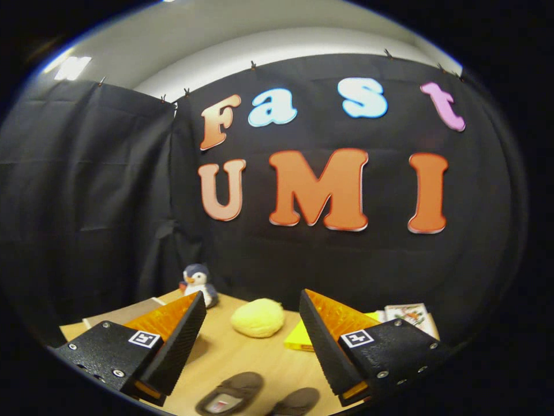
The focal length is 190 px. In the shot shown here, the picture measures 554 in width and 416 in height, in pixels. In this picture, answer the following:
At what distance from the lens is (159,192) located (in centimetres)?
101.9

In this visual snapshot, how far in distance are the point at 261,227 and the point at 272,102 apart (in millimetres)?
677

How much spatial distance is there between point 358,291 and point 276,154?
2.319ft

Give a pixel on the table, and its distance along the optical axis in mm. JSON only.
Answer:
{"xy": [238, 355], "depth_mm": 369}

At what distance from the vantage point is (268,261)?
79.3cm

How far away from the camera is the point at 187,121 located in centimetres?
108.5

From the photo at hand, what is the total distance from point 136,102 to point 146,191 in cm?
79.7

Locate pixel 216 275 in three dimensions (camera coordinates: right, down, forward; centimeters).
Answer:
(-33.6, 43.4, 96.2)

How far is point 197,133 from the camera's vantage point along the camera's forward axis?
3.361 feet

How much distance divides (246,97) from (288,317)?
1.195m

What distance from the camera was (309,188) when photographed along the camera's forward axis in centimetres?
70.2

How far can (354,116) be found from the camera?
61.3cm

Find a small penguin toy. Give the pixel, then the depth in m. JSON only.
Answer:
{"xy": [198, 283], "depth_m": 0.620}

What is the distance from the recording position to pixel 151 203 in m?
0.982

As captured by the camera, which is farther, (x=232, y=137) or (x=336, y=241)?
(x=232, y=137)

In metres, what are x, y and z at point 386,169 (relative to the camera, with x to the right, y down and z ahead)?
(0.389, -0.158, 0.575)

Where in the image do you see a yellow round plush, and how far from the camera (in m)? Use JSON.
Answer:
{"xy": [258, 317], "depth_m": 0.466}

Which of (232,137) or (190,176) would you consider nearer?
(232,137)

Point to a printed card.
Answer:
(407,313)

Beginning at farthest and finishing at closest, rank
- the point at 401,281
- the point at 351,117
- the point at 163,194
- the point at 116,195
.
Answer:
the point at 163,194
the point at 116,195
the point at 351,117
the point at 401,281

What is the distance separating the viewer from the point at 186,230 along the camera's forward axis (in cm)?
105.1
